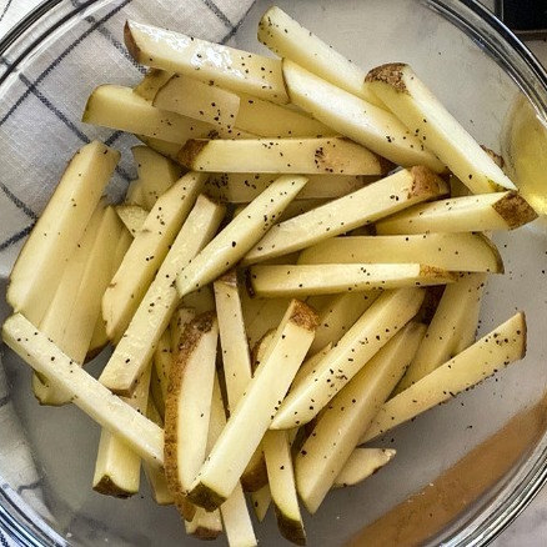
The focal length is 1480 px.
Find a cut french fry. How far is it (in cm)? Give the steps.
Location: (256, 407)
Opposite edges: (204, 507), (309, 307)
Size in the image = √((309 - 204)² + (507 - 307)²) = 226 px
Real size ≈ 7.6 cm
Depth = focal length × real size / size in the image = 1480 × 7.6 / 226 = 49.8 cm
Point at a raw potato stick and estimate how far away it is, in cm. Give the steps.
Location: (281, 155)
Opposite edges: (179, 152), (391, 165)
Size in the image = √((391 - 179)² + (165 - 152)²) = 212 px
Real size ≈ 7.4 cm
Depth = focal length × real size / size in the image = 1480 × 7.4 / 212 = 51.7 cm
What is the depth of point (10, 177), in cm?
55.0
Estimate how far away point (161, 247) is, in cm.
52.4
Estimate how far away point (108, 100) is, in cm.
52.1
